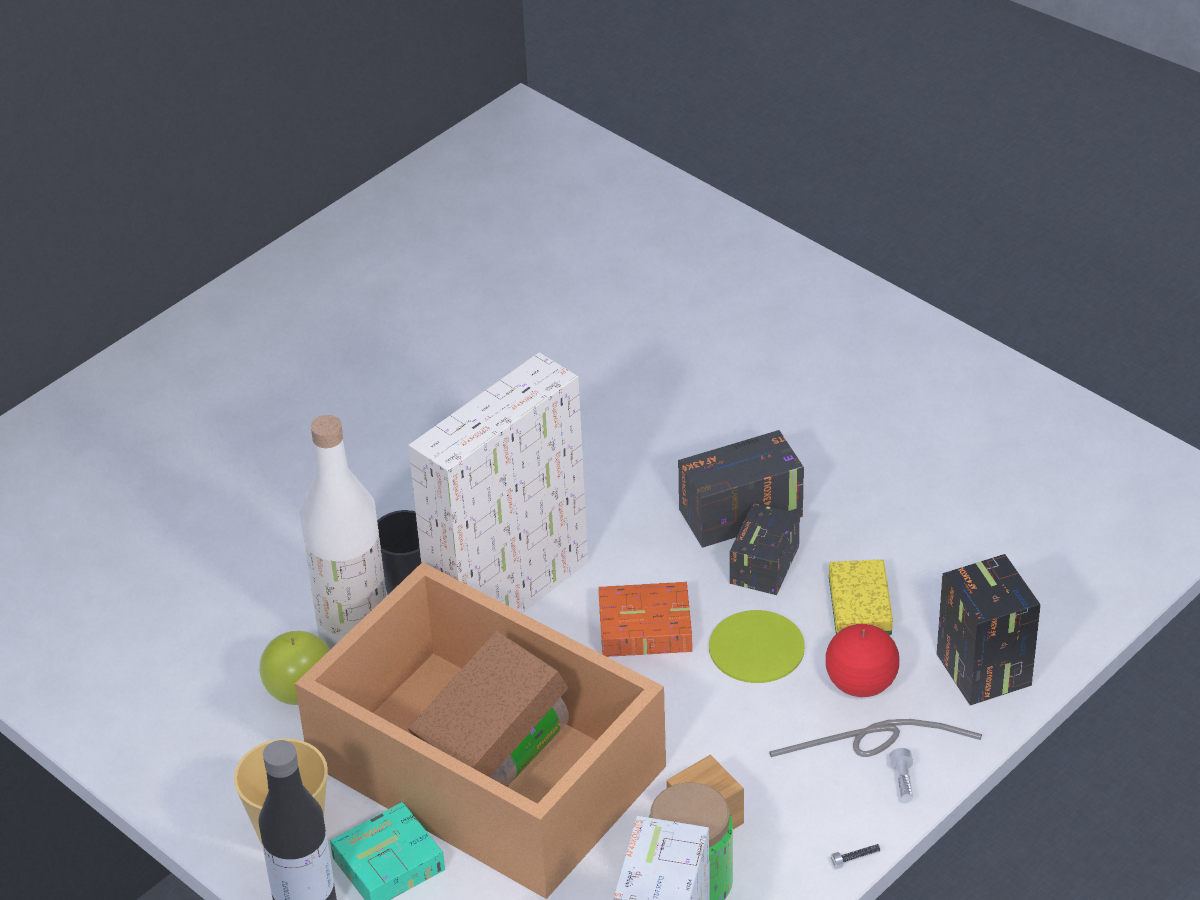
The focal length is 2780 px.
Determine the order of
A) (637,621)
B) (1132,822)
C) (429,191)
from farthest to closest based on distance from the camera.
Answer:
(1132,822) > (429,191) > (637,621)

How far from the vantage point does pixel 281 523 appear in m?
3.045

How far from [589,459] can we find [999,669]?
1.823 ft

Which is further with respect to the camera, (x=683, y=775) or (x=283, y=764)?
(x=683, y=775)

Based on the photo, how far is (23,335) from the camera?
124.21 inches

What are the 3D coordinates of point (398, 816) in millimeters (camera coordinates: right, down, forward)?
(-196, 357, 2703)

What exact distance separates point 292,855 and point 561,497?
52.1cm

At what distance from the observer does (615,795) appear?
2.699 meters

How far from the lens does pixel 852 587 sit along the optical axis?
2912 millimetres

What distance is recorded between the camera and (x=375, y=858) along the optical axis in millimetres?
2666

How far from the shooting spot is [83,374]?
3.236 m

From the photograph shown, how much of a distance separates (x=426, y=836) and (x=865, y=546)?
0.610 meters

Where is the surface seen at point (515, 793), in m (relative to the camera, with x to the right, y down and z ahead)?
(-0.079, 0.322, 2.602)

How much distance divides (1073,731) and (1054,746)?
0.135 feet

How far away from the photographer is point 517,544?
2.863 metres

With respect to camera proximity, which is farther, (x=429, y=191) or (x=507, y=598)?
(x=429, y=191)

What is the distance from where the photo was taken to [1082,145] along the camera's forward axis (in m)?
5.002

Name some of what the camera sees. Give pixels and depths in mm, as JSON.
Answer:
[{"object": "box", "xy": [506, 486], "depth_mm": 2797}]
